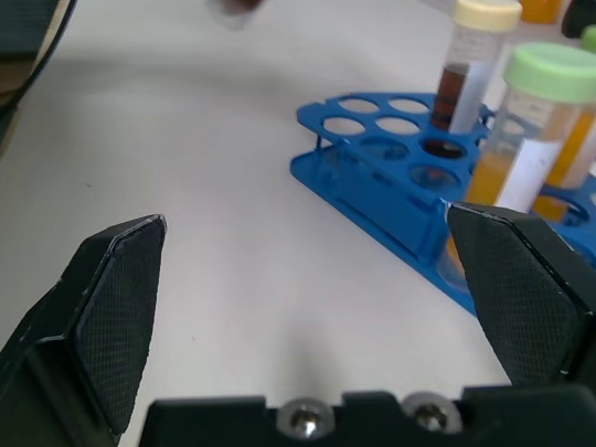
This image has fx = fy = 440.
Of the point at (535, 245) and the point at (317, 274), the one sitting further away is the point at (317, 274).
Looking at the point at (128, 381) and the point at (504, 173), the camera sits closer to the point at (128, 381).
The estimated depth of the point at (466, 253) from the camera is ten centimetres.
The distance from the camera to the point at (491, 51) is twenty-four centimetres.
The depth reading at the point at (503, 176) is nineteen centimetres.
